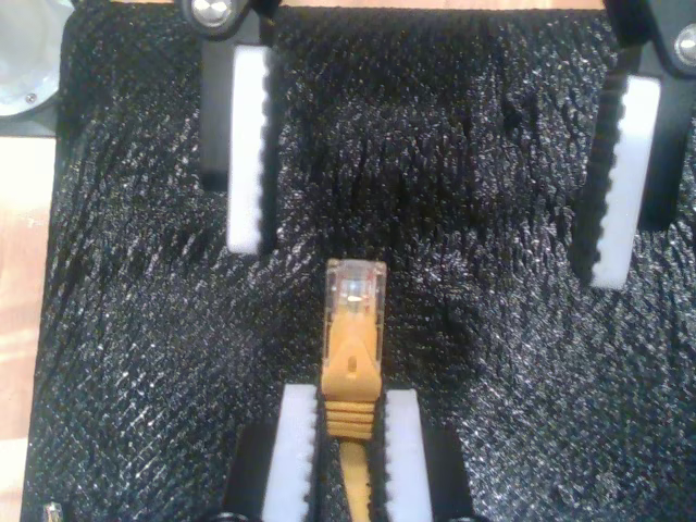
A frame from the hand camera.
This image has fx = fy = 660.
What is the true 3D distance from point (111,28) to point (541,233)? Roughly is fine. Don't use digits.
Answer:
thirty-three centimetres
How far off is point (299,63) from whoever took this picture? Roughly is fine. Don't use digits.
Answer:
forty-five centimetres
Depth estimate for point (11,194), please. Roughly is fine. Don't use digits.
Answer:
fifty-five centimetres
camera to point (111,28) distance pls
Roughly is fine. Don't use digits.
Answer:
forty-seven centimetres
